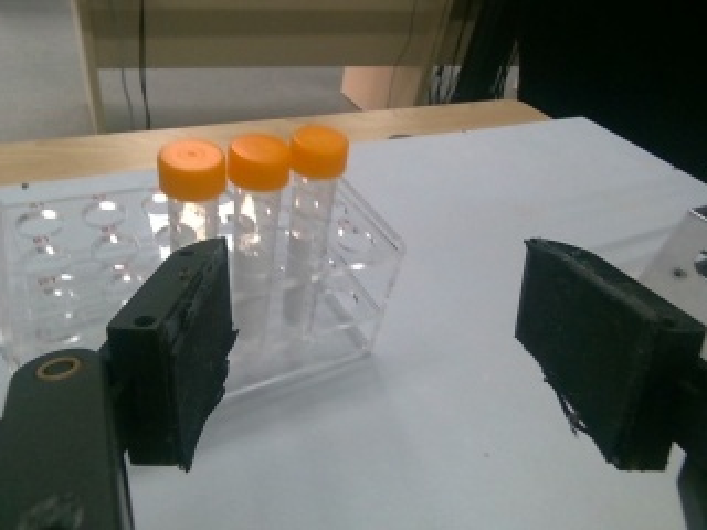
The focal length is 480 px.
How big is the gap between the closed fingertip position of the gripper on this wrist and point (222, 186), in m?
0.07

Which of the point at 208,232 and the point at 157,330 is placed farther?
the point at 208,232

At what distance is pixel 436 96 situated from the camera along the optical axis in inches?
72.72

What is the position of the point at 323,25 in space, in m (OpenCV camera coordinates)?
(-0.096, -0.757, 1.507)

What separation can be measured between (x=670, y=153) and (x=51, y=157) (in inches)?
46.58

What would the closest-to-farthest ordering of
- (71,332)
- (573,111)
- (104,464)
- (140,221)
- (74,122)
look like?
(104,464), (71,332), (140,221), (573,111), (74,122)

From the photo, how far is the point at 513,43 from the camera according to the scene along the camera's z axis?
143.6 cm

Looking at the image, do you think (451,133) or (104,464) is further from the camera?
(451,133)

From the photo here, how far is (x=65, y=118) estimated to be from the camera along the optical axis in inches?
67.84

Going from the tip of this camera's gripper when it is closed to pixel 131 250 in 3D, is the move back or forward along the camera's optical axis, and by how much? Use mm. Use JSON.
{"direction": "forward", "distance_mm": 71}

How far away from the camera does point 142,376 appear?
0.225 feet

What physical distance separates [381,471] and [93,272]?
0.468 ft

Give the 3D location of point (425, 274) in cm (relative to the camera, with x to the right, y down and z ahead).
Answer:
(4.6, 0.6, 31.7)

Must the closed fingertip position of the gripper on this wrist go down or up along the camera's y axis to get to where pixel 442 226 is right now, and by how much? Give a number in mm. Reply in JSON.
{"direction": "up", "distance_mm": 31}

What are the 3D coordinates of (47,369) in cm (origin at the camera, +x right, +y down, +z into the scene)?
(-4.4, 1.5, 6.6)

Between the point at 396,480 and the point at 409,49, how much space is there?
1.71 metres

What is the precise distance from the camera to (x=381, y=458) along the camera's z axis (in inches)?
8.38

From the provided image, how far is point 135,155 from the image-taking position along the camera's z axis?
39.9 cm

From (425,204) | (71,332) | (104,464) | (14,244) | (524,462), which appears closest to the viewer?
(104,464)

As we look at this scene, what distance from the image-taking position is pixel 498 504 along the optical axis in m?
0.21

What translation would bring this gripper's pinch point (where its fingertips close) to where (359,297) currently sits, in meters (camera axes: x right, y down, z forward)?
(-0.001, 0.012, 0.103)

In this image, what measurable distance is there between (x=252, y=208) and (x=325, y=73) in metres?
2.58

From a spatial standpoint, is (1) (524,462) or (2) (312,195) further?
(1) (524,462)

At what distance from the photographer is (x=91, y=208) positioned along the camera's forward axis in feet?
0.65

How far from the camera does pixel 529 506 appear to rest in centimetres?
20.9

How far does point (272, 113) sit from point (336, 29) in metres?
0.61

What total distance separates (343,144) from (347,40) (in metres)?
1.57
